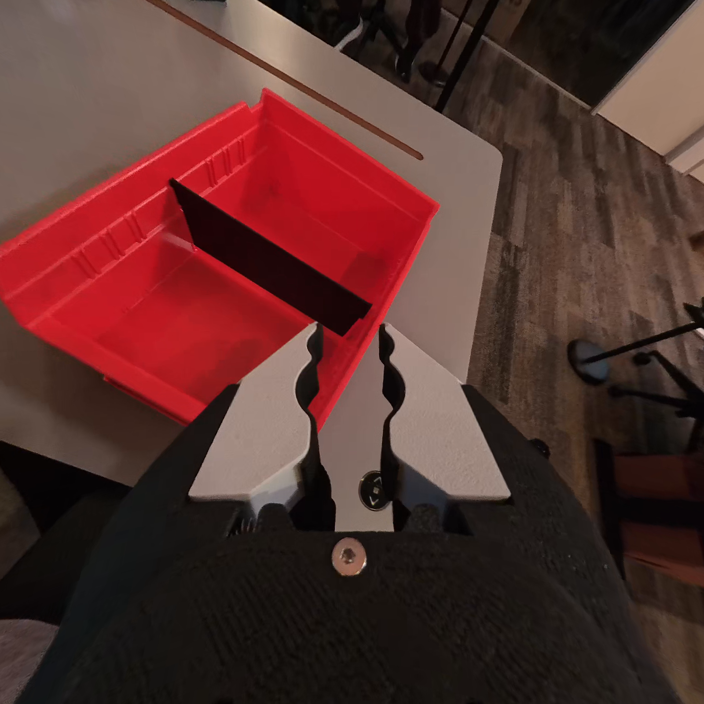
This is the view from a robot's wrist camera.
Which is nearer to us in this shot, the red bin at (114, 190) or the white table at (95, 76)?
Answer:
the red bin
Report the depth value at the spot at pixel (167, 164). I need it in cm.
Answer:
around 23.5 cm
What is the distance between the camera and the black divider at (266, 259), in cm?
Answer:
around 26.7 cm
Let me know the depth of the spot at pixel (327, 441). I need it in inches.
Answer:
around 11.3 in
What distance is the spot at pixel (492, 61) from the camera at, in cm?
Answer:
around 263.7 cm
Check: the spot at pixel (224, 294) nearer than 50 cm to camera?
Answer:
yes
